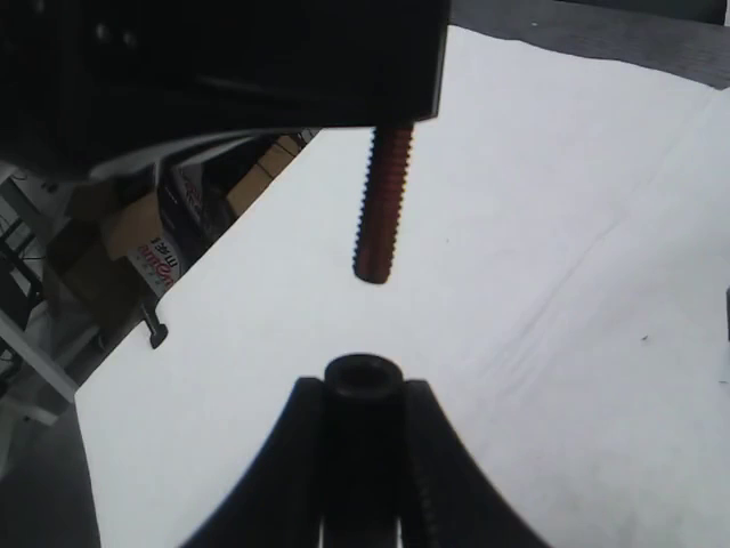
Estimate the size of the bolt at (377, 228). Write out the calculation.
Actual span ≈ 3.2 cm
Edges: (369, 282), (394, 128)
Apparent span = √((394 − 369)² + (282 − 128)²) = 156 px
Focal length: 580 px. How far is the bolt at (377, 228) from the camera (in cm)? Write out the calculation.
Depth = focal length × actual span / apparent span = 580 × 3.2 / 156 = 11.9 cm
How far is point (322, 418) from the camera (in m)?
0.104
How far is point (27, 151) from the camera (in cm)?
9.6
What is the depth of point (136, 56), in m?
0.092
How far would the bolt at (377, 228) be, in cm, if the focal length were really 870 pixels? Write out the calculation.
Depth = focal length × actual span / apparent span = 870 × 3.2 / 156 = 17.8 cm
